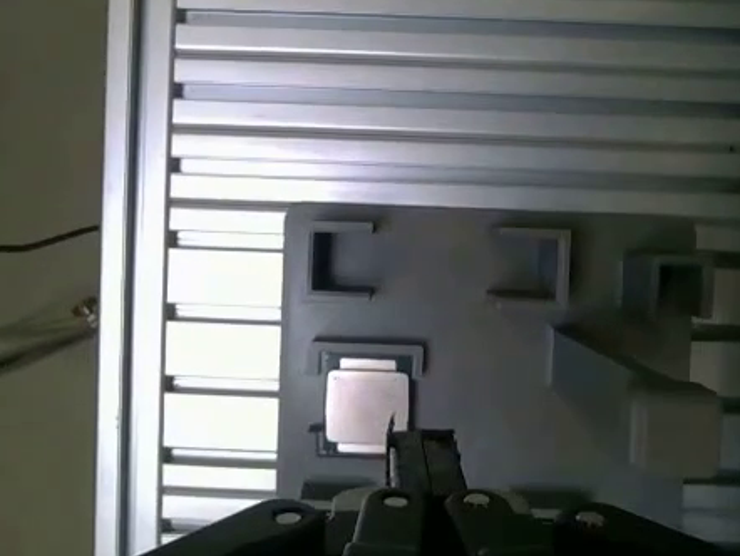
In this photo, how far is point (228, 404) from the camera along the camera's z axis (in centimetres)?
36.4

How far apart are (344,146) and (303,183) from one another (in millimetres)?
29

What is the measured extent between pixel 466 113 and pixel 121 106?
0.185 meters

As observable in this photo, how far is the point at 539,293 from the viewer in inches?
13.55

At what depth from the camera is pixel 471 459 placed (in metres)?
0.355

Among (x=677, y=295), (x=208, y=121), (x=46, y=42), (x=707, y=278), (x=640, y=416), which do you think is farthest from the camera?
(x=46, y=42)

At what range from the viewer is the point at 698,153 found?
1.145 feet

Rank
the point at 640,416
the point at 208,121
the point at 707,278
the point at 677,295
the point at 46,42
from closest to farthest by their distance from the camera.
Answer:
1. the point at 640,416
2. the point at 707,278
3. the point at 677,295
4. the point at 208,121
5. the point at 46,42

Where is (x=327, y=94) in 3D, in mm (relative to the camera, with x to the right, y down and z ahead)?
(-23, -98, 351)

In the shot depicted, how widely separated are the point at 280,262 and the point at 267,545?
26.2cm

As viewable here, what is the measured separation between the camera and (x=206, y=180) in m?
0.355

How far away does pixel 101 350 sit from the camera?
0.360m

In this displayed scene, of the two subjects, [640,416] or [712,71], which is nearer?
[640,416]

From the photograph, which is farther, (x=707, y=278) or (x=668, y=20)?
(x=668, y=20)

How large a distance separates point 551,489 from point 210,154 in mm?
257

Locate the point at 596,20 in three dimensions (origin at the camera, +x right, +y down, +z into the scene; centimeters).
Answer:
(12.0, -13.6, 34.5)

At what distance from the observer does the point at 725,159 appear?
349 mm

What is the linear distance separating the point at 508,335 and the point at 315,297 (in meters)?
0.108

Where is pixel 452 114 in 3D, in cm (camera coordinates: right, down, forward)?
(4.4, -8.7, 35.0)

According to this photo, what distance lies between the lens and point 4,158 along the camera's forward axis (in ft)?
3.857

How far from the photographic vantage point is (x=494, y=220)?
1.144 feet

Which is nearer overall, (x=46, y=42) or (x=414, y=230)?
(x=414, y=230)

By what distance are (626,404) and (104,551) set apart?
294 millimetres
